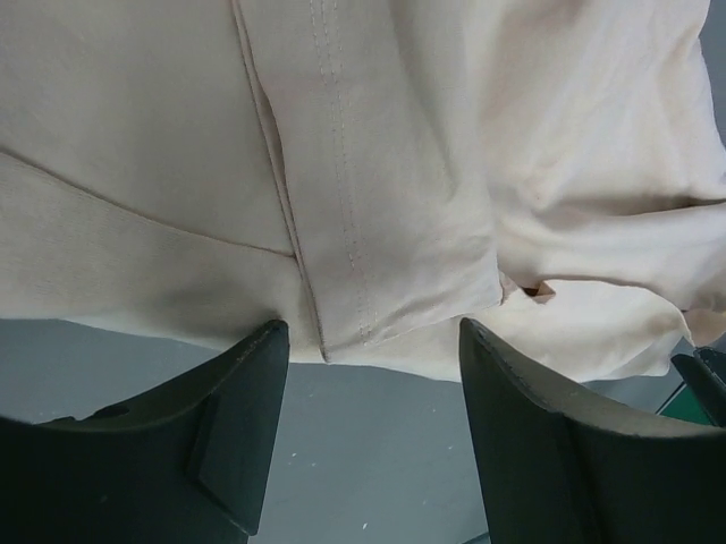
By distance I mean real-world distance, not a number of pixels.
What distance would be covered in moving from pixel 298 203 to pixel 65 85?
0.225 feet

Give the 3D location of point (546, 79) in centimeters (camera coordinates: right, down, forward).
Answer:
(7.0, -7.7, 17.5)

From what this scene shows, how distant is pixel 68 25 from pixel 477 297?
0.511 feet

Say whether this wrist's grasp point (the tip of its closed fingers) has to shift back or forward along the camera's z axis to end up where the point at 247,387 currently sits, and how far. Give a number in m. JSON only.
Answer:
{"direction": "back", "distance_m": 0.047}

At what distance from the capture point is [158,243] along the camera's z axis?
0.447ft

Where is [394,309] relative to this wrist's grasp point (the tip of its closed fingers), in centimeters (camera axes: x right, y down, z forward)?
(0.9, -0.5, 1.8)

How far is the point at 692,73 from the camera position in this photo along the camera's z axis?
22.0cm

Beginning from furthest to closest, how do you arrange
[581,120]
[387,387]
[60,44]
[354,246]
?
[387,387] > [581,120] > [354,246] > [60,44]

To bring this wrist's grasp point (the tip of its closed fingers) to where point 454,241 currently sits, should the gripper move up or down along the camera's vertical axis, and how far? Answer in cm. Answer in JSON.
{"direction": "up", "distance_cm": 3.1}

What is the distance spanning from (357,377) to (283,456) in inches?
2.33

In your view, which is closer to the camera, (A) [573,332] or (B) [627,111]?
(B) [627,111]

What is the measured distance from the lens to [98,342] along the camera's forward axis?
149mm

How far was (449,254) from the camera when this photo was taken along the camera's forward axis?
0.17m

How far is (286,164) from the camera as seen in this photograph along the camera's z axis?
141 millimetres

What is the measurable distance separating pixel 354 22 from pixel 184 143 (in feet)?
0.20

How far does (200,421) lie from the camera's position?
0.250ft

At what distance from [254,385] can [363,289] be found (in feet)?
0.21

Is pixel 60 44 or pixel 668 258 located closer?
pixel 60 44

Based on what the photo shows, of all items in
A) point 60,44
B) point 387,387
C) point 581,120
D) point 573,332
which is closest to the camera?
point 60,44

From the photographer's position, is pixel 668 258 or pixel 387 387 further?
pixel 668 258

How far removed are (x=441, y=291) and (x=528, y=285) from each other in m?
0.10

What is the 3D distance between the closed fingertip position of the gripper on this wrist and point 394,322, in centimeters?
2.2

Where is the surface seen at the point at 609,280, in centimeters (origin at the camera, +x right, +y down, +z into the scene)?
(16.5, 0.5, 30.1)

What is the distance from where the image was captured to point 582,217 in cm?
23.7

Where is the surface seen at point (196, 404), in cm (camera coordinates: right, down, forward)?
(-3.1, 2.4, 7.9)

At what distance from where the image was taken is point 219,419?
0.09 meters

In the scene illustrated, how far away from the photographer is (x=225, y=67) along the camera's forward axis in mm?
124
